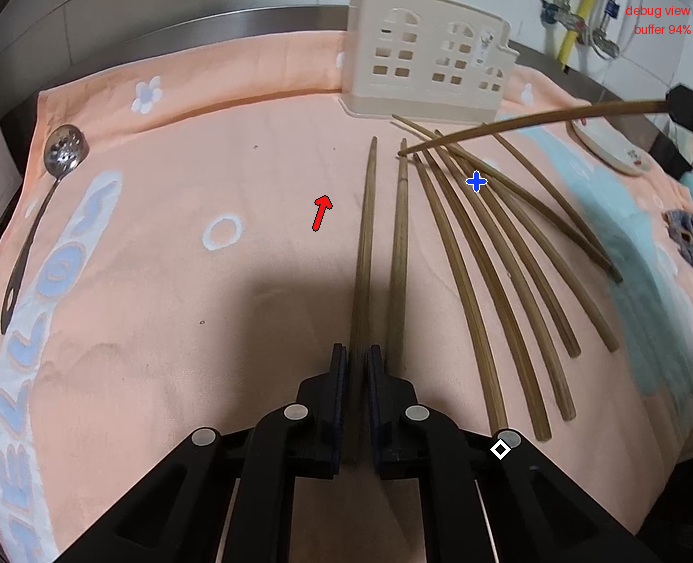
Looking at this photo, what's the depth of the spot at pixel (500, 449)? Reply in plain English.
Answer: The picture puts the spot at pixel (500, 449) at a depth of 60 mm.
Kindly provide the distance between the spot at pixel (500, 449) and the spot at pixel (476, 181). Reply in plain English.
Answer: Going straight from the spot at pixel (500, 449) to the spot at pixel (476, 181) covers 209 mm.
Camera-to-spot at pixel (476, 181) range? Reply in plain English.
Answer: From the viewpoint of this photo, the spot at pixel (476, 181) is 215 mm away.
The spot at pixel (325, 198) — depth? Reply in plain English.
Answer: Relative to the camera, the spot at pixel (325, 198) sits at a depth of 188 mm.
